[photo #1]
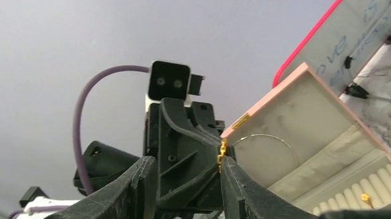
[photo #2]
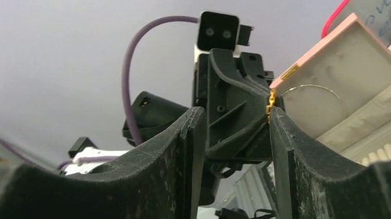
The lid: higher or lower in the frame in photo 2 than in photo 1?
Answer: higher
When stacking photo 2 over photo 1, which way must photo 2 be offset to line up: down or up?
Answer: down
